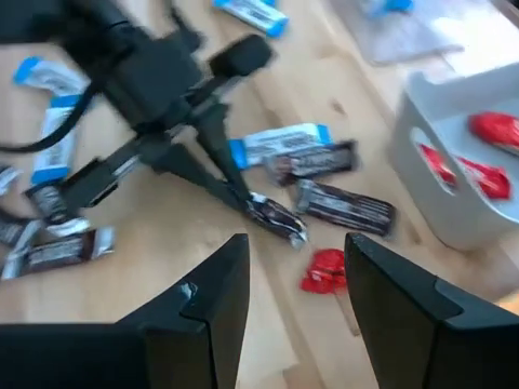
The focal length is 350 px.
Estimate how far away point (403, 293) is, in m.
0.07
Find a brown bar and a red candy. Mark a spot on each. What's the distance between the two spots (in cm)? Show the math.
Brown bar: pixel (355, 211), depth ≈ 29.1 cm
Red candy: pixel (504, 130), depth ≈ 31.3 cm
Gap in the image plane ≈ 15.7 cm
Depth gap = 31.3 - 29.1 = 2.2 cm
Total distance = sqrt(gap in the image plane^2 + depth gap^2) = sqrt(15.7^2 + 2.2^2) = 15.9 cm
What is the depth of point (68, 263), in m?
0.27
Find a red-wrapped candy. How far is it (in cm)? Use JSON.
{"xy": [489, 174], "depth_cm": 29.8}
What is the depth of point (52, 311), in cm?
26.1
